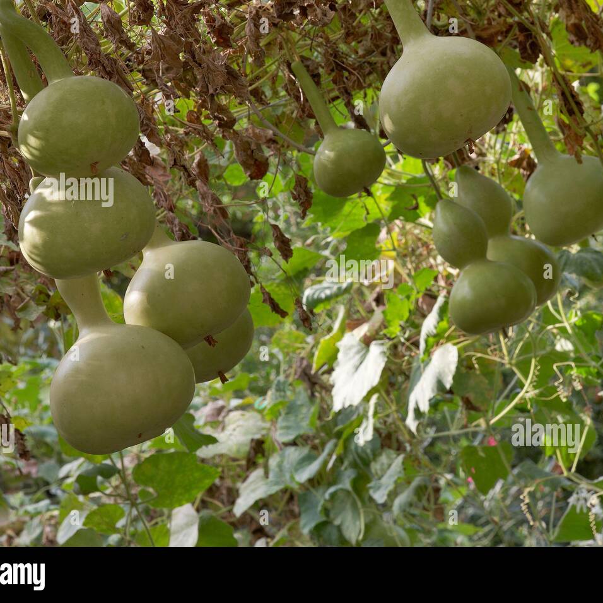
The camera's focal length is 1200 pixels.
Width-wise, the gourd stem located at (x=531, y=122) comes in at 0.1 feet.
Physically, the gourd stem located at (x=531, y=122) is about 0.4 feet in length.
Looking through the camera, the gourd stem located at (x=531, y=122) is about 5.3 feet away.
